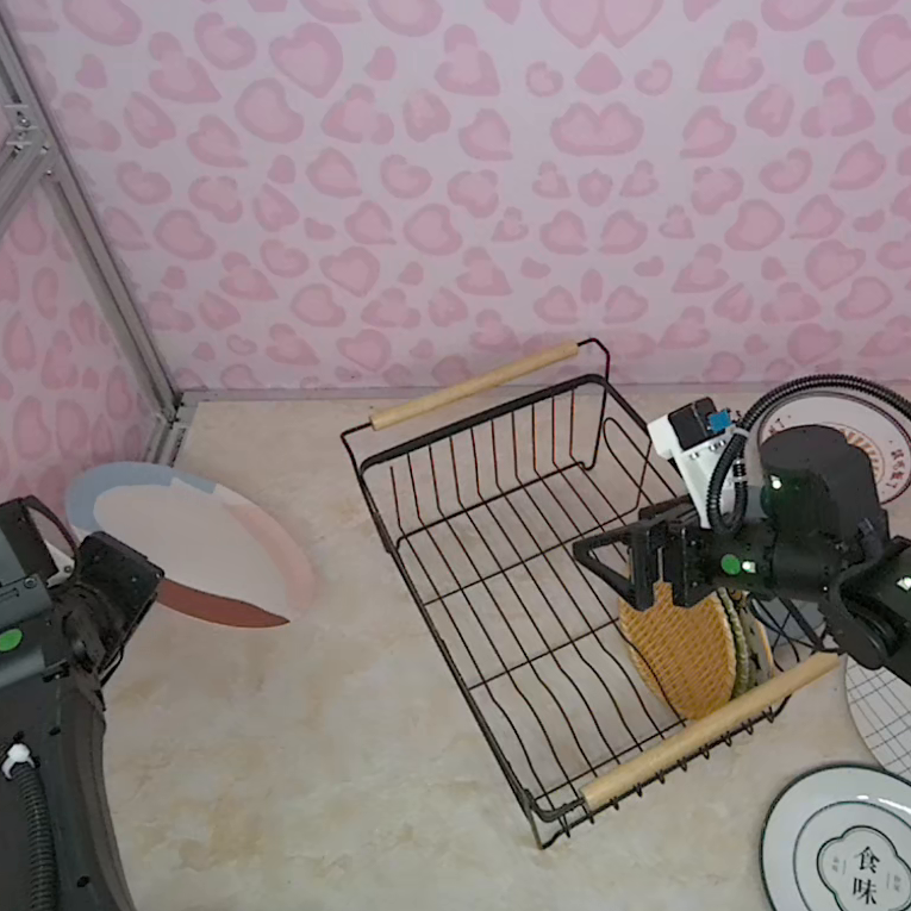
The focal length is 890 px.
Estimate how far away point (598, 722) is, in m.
0.902
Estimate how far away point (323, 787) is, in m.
0.887
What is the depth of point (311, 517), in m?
1.096
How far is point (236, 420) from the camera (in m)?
1.212
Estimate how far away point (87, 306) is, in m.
1.085
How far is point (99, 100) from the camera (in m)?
0.945
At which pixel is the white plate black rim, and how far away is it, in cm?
(869, 874), 82.5 cm
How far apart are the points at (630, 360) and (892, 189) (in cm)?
38.7
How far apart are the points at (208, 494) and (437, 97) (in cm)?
50.0
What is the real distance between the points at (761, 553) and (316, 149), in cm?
67.9
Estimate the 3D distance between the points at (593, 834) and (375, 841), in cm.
20.8
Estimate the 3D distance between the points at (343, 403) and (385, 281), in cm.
19.3
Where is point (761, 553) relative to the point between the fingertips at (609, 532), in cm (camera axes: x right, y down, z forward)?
10.2, 0.7, -10.2
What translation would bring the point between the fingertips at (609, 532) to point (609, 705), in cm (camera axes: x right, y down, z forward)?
1.2, 18.8, 16.3
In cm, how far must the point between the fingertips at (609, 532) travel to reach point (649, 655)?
25.5
